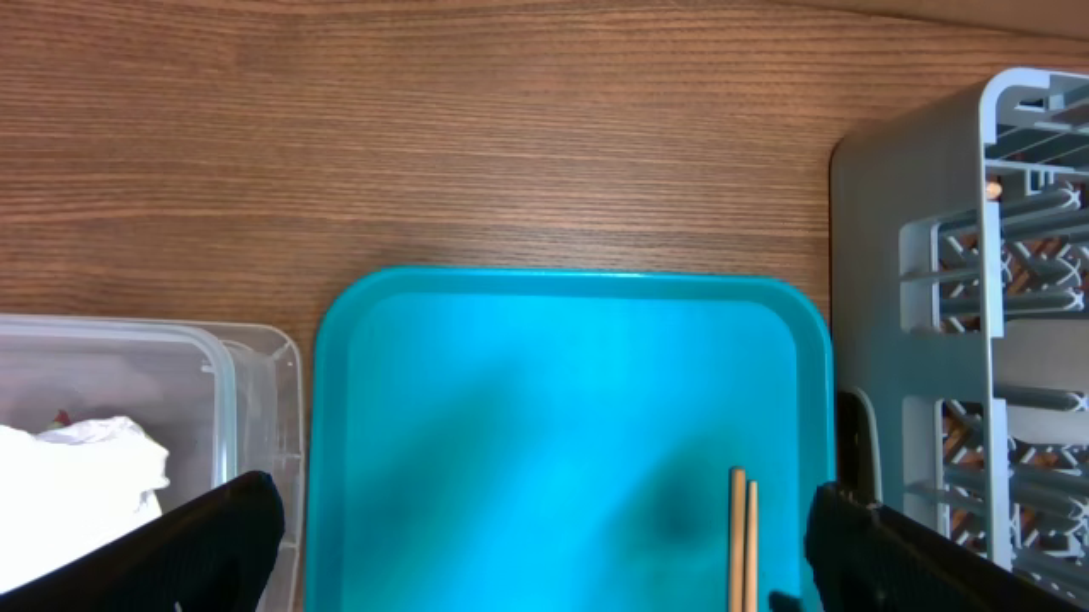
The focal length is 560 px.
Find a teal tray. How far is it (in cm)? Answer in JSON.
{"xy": [547, 402], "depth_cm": 32.1}
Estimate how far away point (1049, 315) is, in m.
0.319
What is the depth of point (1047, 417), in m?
0.300
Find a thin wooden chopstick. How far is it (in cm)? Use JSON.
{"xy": [735, 585], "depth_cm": 32.6}
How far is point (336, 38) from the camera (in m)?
0.319
